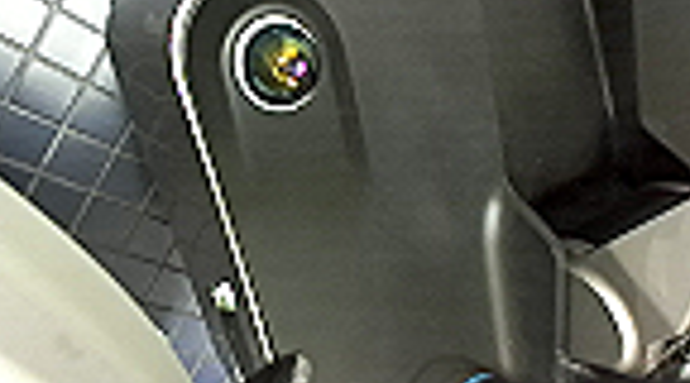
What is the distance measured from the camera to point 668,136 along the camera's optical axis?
44.2 cm

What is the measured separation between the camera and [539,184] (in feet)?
1.328

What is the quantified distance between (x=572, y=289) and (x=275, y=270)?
0.238 metres

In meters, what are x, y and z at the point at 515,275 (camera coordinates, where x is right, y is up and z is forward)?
(0.141, -0.070, 0.351)

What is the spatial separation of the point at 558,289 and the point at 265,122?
25.8 centimetres

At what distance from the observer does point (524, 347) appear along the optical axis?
37.0cm

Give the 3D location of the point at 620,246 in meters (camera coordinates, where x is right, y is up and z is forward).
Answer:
(0.208, -0.042, 0.320)

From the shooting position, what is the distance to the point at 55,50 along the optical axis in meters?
0.453

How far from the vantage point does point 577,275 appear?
0.333 meters

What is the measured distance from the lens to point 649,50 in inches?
16.17

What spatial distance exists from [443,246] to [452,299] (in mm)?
46

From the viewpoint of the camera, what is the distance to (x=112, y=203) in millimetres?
508

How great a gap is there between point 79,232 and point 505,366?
1.576 ft

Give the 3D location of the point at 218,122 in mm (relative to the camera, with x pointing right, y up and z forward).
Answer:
(-73, 40, 250)

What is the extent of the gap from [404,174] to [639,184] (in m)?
0.305

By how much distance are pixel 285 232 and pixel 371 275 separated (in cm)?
7.3

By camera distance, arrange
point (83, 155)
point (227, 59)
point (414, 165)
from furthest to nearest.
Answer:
point (83, 155)
point (414, 165)
point (227, 59)

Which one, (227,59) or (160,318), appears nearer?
(227,59)

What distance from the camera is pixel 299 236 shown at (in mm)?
280

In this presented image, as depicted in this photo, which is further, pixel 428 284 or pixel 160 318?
pixel 160 318

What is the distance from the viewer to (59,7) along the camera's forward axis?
44.7cm

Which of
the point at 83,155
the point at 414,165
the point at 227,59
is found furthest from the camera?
the point at 83,155

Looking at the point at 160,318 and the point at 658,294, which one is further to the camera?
the point at 160,318
